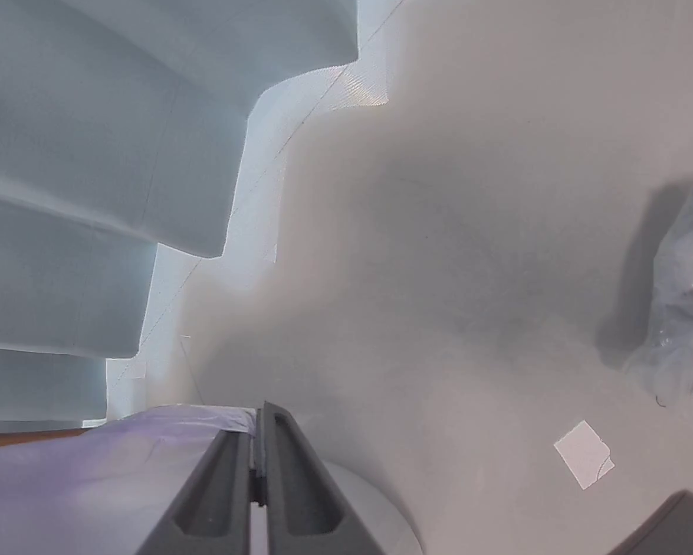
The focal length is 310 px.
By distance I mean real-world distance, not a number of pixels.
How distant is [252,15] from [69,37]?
14.6cm

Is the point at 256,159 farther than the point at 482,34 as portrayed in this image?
Yes

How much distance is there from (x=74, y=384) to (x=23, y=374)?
8.3 centimetres

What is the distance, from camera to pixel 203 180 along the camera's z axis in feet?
0.821

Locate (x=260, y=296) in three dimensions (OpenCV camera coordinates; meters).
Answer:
(-0.083, 0.019, 0.290)

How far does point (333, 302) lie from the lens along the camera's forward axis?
0.252 meters

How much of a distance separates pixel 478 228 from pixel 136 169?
0.845 ft

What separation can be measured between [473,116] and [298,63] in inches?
6.41

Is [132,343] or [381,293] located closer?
[381,293]

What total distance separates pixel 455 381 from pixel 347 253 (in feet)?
0.411

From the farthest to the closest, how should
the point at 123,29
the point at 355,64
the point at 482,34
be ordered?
the point at 355,64 > the point at 482,34 > the point at 123,29

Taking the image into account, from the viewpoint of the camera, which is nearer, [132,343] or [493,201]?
[493,201]

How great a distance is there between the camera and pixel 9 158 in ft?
0.341

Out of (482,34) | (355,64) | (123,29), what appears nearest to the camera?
(123,29)

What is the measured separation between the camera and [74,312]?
0.812 ft

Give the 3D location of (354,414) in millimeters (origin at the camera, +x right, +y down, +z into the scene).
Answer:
(9, 104, 228)

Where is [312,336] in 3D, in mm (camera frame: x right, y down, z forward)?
(-27, 49, 256)

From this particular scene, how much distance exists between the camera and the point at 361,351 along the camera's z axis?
234 mm

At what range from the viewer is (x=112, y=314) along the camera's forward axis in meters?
0.291

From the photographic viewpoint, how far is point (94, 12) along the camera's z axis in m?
0.127

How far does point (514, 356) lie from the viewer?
0.184 metres

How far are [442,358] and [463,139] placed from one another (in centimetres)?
15.7

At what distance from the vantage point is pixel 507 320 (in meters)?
0.190
